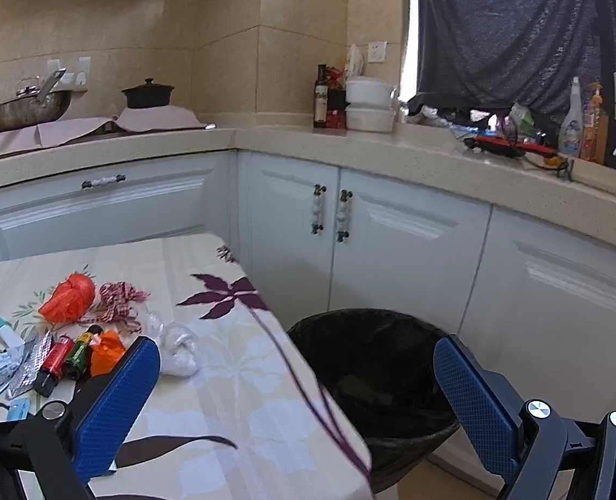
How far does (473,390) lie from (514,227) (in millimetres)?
490

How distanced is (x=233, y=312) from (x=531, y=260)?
1.530ft

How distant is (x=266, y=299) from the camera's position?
105.1cm

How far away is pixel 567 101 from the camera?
0.741m

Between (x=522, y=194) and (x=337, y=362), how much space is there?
0.391 m

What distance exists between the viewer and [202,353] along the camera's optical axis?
1.007ft

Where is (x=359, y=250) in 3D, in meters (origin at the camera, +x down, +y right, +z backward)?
(0.001, 0.115, -0.732)

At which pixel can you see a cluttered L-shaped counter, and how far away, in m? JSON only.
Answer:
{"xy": [187, 140], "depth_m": 0.831}

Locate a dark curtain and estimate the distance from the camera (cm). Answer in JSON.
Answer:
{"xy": [523, 6], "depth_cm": 73.0}

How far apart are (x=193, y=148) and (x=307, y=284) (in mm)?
486

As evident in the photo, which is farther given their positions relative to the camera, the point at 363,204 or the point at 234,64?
the point at 234,64

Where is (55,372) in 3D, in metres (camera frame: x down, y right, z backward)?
(0.114, -0.232, -0.228)

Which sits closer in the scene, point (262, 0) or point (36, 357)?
point (36, 357)

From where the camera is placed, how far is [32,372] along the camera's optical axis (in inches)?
8.66

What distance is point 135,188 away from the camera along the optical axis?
0.782 metres

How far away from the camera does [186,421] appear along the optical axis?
229mm

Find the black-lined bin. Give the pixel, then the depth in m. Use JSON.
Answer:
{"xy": [378, 373], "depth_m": 0.525}

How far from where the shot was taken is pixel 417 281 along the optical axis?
64.1 centimetres

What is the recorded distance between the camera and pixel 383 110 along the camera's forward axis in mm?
1066
